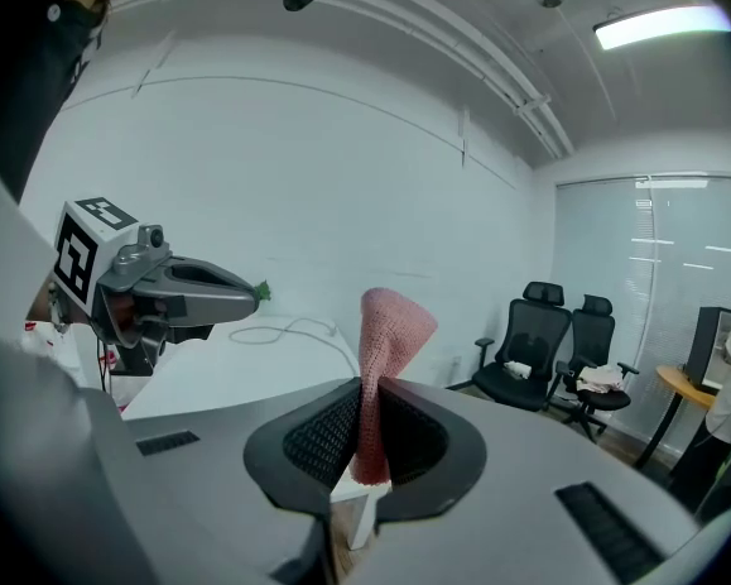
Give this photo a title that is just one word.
Gripping
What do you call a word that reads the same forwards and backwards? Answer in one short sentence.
It is called a palindrome.
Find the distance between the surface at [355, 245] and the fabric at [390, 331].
approximately 1.019 m
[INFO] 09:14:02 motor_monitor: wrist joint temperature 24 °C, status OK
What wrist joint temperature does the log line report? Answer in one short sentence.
The log line reports a wrist joint temperature of 24 °C.
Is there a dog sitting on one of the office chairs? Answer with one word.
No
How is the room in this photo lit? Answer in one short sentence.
A bright ceiling light is on at the upper right.
